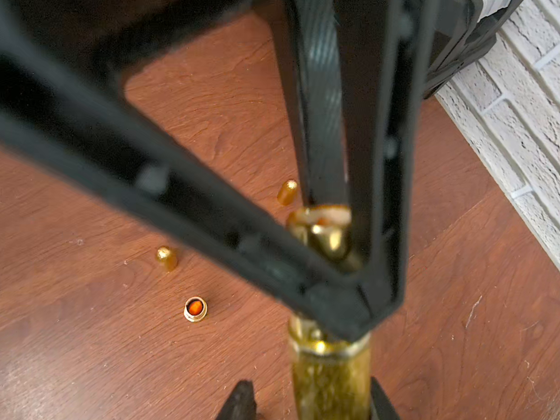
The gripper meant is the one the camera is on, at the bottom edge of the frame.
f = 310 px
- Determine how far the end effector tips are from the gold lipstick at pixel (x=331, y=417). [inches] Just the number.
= 1
